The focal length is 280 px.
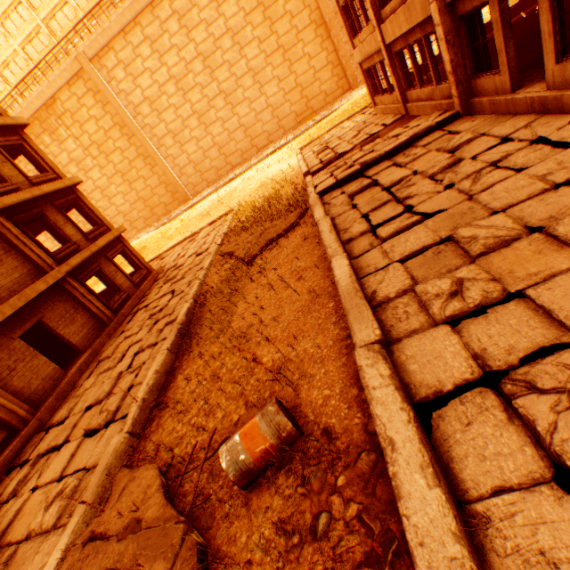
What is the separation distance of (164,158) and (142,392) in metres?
37.6

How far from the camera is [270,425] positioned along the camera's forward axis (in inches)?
128

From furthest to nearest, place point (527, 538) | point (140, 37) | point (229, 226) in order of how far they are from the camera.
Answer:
1. point (140, 37)
2. point (229, 226)
3. point (527, 538)

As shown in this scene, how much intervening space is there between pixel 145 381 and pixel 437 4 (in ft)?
40.0

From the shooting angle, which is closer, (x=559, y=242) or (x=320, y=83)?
(x=559, y=242)

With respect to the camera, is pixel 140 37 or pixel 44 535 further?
pixel 140 37

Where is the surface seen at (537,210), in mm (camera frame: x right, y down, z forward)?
(3558, -1048, 4016)

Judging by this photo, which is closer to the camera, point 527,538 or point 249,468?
point 527,538

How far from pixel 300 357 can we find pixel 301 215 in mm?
6939

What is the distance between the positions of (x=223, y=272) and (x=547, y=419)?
9955mm

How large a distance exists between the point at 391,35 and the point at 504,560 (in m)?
14.6

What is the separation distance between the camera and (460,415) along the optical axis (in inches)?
102

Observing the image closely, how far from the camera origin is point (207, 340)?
776cm

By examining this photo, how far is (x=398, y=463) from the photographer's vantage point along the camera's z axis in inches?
93.8

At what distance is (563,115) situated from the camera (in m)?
5.54

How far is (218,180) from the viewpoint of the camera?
37.9 meters

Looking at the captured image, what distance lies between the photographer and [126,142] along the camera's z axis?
35.9 meters

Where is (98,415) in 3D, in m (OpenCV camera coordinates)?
(-4.73, 3.31, 7.22)

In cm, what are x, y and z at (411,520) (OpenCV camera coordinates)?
(92, 170, 206)

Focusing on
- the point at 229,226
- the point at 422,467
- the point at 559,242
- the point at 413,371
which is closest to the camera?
the point at 422,467

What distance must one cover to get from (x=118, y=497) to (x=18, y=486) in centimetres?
476

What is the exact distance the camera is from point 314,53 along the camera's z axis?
31.5m

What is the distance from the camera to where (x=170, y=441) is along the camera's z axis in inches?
202
